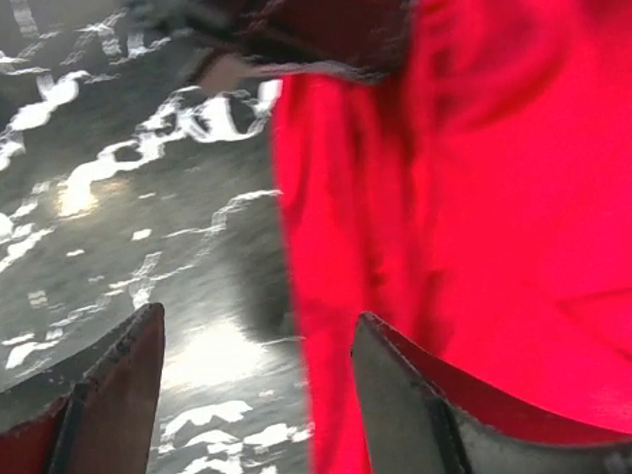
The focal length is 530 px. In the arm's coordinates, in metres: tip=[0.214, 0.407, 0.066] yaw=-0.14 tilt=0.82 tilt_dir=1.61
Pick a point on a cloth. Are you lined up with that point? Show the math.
Cloth: at (489, 197)
Spot straight below the gripper: (280, 295)
Error right in the image ≈ 0.073 m
Error up in the image ≈ 0.036 m
Image right, in the arm's axes = (cos(yaw), sin(yaw)) = (cos(-0.14), sin(-0.14)) = (0.990, -0.140)
Image up, in the arm's axes = (-sin(yaw), cos(yaw)) = (0.140, 0.990)
Move = error right × image right + error up × image up = 0.073 × (0.990, -0.140) + 0.036 × (0.140, 0.990) = (0.077, 0.025) m
Goal = tip + move = (0.214, 0.407) + (0.077, 0.025) = (0.291, 0.432) m
Length of the move = √(0.077² + 0.025²) = 0.081 m
Lined up (within 0.02 m)? 0.081 ≥ 0.02, so no
